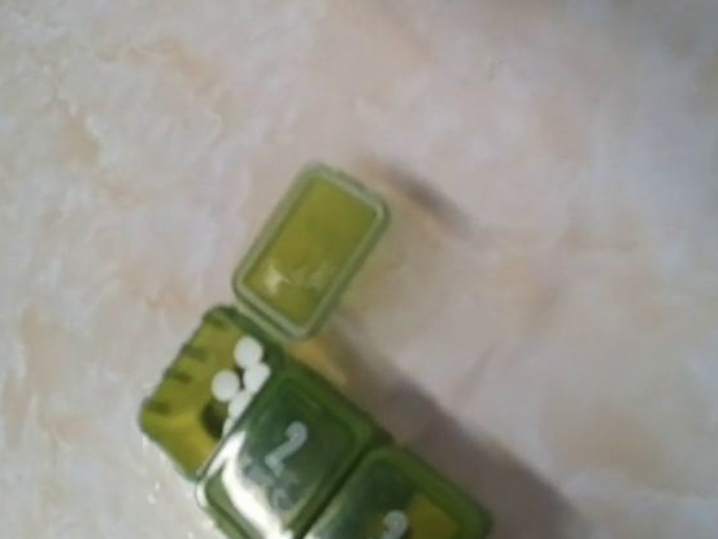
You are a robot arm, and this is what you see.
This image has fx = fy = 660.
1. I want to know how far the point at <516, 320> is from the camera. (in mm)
~160 mm
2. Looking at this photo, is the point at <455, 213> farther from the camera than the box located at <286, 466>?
Yes
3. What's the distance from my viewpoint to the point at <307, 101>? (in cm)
~21.2 cm
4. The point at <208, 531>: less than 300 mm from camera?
Yes
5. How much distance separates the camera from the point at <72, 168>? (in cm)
~24.4 cm
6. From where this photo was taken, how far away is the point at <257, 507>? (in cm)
~14.0 cm
